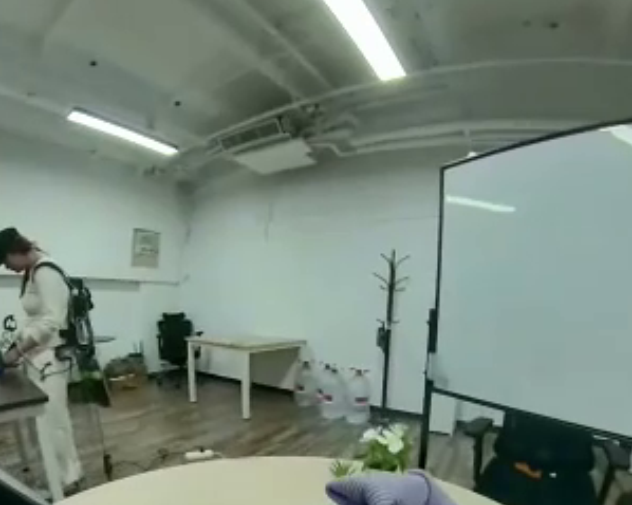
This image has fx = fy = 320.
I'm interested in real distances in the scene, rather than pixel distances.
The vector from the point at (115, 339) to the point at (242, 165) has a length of 2.88 m.
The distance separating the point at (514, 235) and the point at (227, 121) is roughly 4.02 m.
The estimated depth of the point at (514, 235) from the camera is 0.92 m.
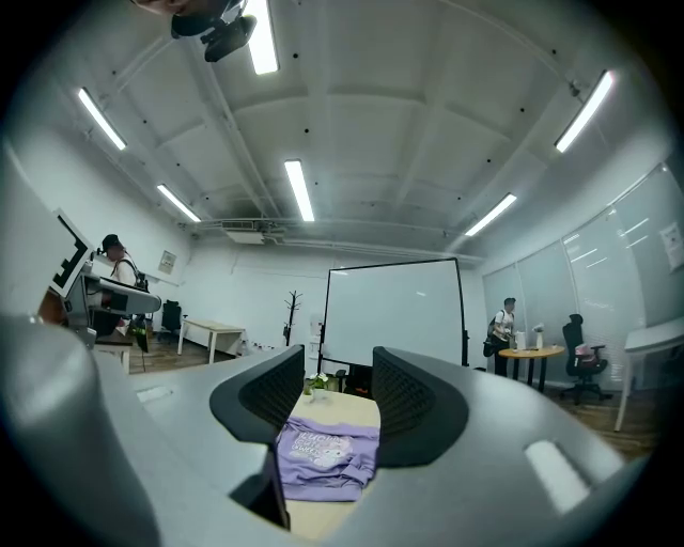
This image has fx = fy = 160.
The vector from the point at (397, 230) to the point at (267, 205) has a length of 3.10 m.
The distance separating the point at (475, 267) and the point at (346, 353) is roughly 4.27 m.
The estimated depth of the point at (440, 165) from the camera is 2.24 m.
